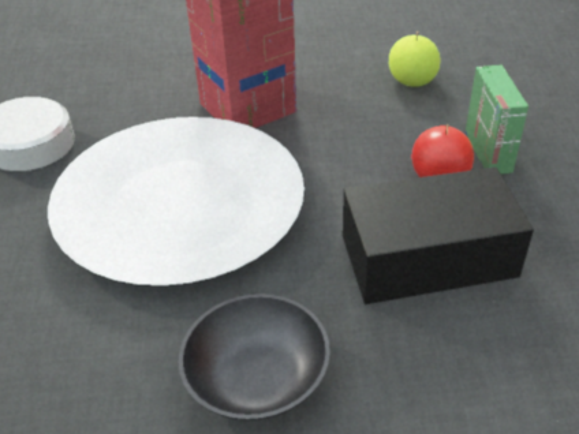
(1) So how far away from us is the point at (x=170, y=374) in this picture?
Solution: The point at (x=170, y=374) appears at a camera distance of 562 mm.
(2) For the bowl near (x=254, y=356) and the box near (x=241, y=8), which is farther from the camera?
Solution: From the camera's viewpoint, the farther of the bowl near (x=254, y=356) and the box near (x=241, y=8) is the box.
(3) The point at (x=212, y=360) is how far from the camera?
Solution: The depth of the point at (x=212, y=360) is 560 mm.
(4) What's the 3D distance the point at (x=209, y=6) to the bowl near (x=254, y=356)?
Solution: Between the point at (x=209, y=6) and the bowl near (x=254, y=356), the distance is 333 mm.
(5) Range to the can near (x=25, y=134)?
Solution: Along the camera's viewing axis, the can near (x=25, y=134) is 726 mm out.
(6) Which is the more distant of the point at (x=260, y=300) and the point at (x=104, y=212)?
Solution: For the point at (x=260, y=300) versus the point at (x=104, y=212), the deeper object is the point at (x=104, y=212).
